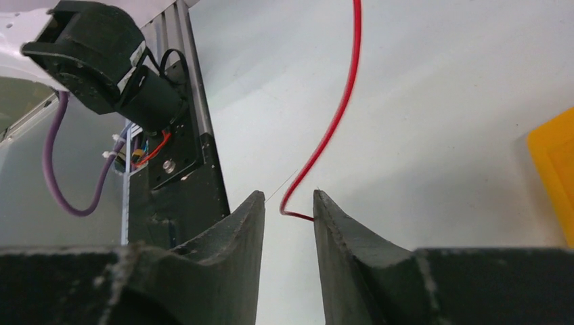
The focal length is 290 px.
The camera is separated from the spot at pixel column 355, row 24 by 0.297m.
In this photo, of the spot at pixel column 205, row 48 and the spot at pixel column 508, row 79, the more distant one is the spot at pixel column 205, row 48.
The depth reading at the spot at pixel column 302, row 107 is 0.283m.
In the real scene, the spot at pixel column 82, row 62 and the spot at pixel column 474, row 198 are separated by 0.318m, point to point.
